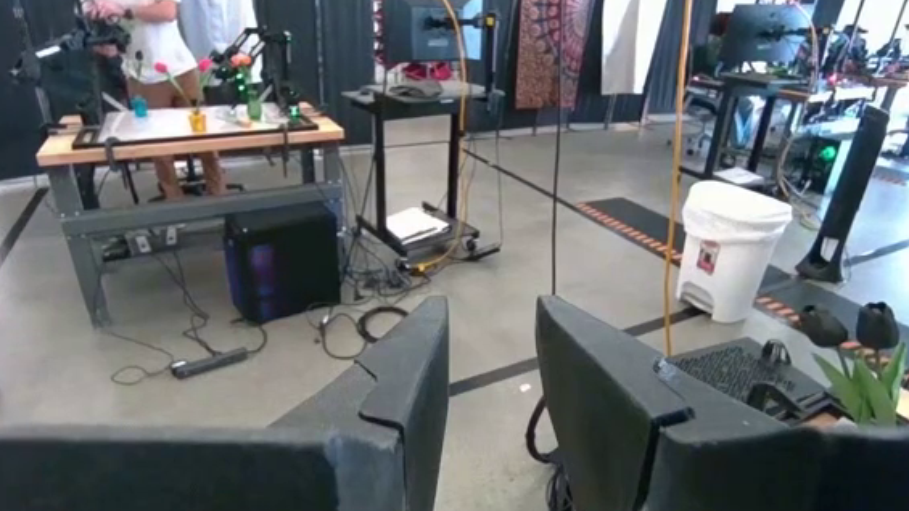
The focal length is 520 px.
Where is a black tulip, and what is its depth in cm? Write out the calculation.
Position in the image: (879, 327)
Edges: (877, 302), (877, 349)
Span in the image = 349 - 302 = 47 px
True span ≈ 4.7 cm
Depth = focal length · true span / span in the image = 520 · 4.7 / 47 = 52.0 cm
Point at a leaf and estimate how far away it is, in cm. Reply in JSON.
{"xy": [871, 388], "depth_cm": 51.8}
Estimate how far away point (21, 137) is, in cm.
370.0
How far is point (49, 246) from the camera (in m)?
3.05
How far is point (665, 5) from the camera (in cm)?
527.5
